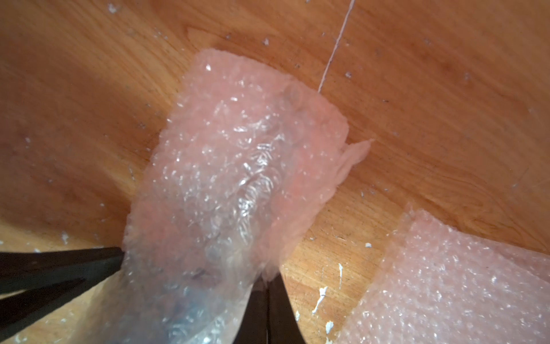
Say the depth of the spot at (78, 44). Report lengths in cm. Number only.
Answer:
10.7
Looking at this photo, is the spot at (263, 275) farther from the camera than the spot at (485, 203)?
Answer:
no
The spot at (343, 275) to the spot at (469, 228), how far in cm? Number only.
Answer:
10.3
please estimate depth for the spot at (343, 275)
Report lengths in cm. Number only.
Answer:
14.1
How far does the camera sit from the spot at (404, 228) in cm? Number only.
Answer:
14.0
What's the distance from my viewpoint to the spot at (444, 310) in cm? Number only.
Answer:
14.8
